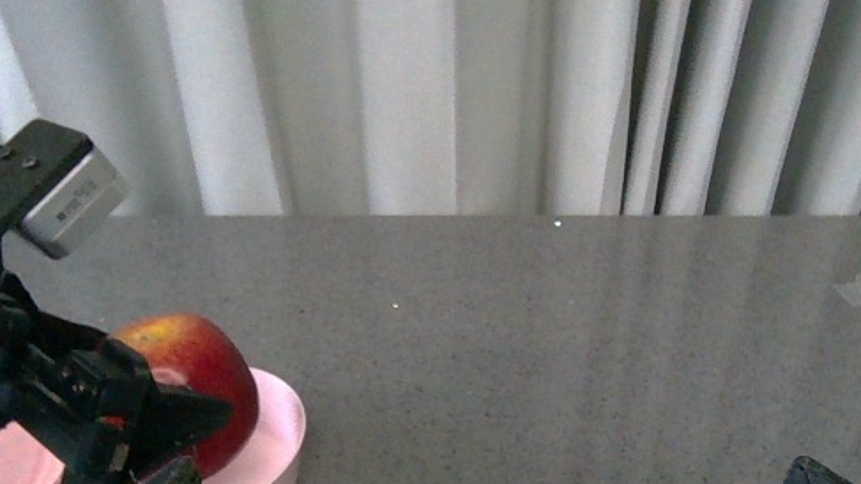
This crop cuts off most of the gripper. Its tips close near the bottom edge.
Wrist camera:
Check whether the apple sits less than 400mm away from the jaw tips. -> Yes.
